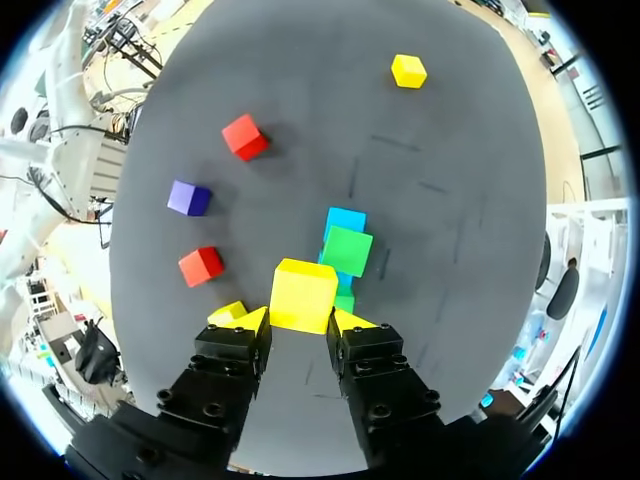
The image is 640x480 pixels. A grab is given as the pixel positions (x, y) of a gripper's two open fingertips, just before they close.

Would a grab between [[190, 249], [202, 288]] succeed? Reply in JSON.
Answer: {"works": true}

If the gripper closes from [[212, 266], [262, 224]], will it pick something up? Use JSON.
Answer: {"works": false, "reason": "finger_hits_object"}

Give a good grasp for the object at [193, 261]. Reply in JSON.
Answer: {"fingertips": [[181, 273], [230, 245]]}

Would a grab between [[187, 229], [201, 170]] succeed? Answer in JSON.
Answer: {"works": true}

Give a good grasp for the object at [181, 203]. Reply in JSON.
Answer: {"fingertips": [[186, 228], [202, 170]]}

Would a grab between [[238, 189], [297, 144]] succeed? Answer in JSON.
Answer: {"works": false, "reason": "misses"}

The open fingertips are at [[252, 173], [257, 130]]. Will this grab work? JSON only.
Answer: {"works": false, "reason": "finger_hits_object"}

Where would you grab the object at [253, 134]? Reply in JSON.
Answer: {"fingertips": [[227, 156], [270, 127]]}

